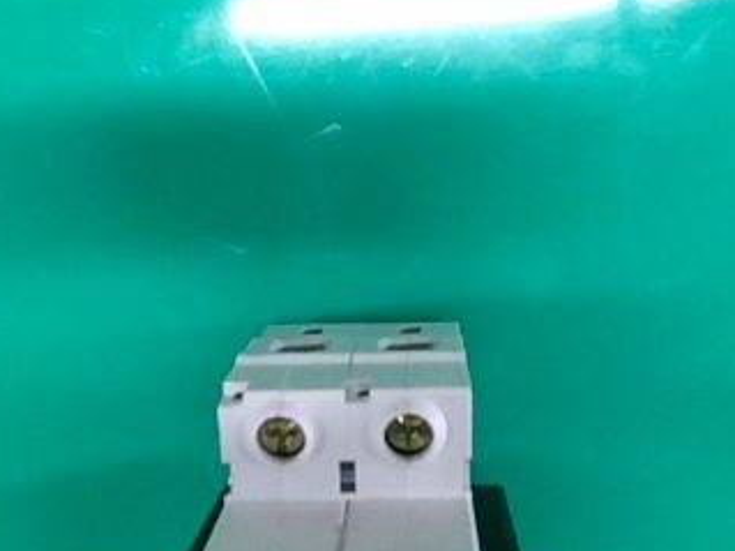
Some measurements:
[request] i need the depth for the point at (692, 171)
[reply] Maybe 17 cm.
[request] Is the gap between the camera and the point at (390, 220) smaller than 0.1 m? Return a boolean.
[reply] False
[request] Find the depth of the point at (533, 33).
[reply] It's about 16 cm away.
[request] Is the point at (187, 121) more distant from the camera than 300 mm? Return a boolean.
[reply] False
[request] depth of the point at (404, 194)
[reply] Roughly 17 cm.
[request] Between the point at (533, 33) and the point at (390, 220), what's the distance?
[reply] roughly 4 cm
